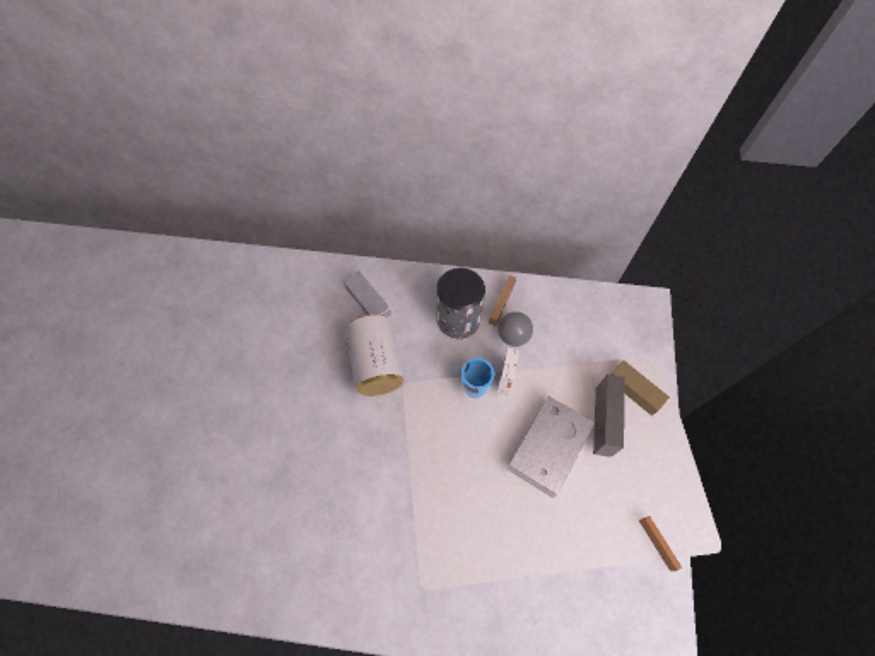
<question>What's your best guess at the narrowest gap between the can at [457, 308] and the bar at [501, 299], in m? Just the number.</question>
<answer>0.013</answer>
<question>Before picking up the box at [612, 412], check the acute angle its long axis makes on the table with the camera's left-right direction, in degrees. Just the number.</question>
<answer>81</answer>
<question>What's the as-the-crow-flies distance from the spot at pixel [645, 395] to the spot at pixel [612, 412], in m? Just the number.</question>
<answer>0.081</answer>
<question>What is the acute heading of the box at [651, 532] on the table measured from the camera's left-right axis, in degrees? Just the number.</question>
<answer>64</answer>
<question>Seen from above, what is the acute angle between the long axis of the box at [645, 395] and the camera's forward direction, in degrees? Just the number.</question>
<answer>44</answer>
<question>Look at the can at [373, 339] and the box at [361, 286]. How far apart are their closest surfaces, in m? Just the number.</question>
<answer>0.014</answer>
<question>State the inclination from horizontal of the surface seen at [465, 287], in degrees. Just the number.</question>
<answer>0</answer>
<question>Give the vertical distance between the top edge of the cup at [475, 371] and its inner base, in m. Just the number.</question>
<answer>0.060</answer>
